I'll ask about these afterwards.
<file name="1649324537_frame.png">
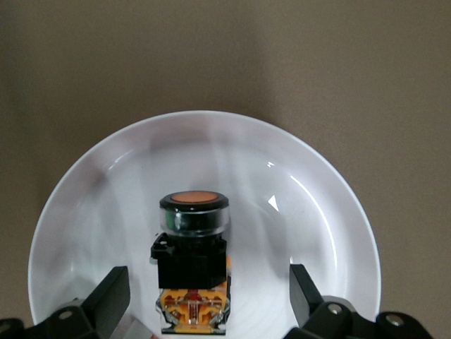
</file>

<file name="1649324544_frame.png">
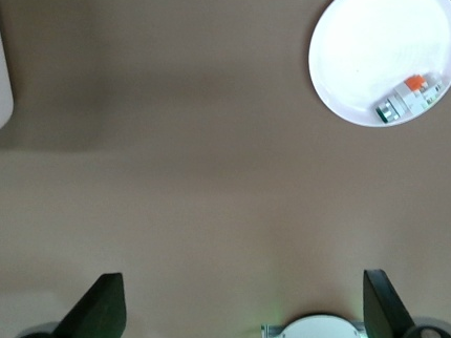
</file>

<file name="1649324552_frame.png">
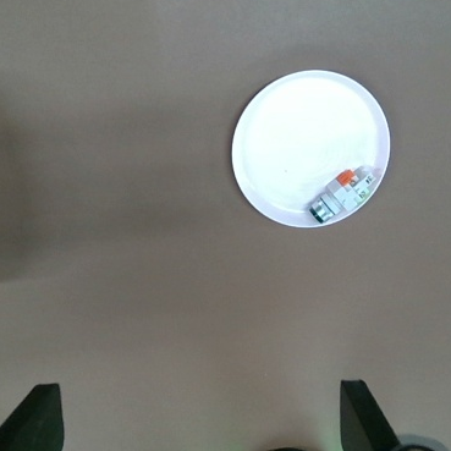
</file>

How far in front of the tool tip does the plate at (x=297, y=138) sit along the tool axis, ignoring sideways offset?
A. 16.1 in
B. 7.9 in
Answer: A. 16.1 in
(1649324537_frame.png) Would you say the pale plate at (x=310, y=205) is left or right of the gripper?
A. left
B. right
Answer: B. right
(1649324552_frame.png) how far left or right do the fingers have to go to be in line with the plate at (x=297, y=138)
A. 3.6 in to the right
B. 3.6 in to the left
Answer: A. 3.6 in to the right
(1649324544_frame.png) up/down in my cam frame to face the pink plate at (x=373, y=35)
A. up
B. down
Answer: A. up
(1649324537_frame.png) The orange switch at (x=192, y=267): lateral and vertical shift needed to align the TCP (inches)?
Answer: 0.2 in to the left; 0.7 in up
